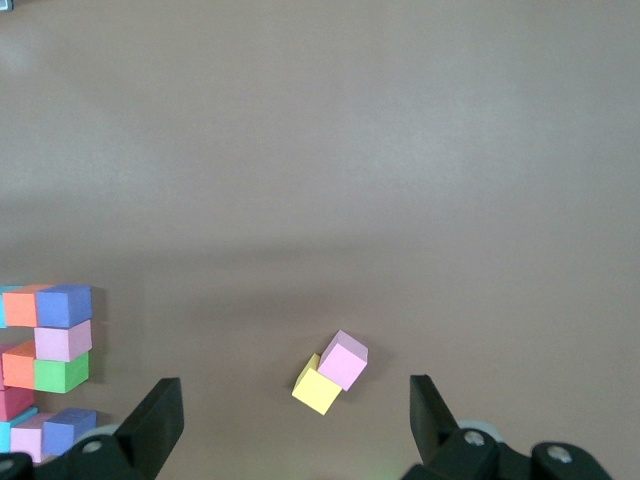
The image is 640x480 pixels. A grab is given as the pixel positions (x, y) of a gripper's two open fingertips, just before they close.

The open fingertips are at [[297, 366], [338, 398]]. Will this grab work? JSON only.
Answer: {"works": true}

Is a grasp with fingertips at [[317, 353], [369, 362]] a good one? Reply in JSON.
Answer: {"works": true}

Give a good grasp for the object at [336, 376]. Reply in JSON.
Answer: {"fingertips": [[317, 350], [360, 377]]}

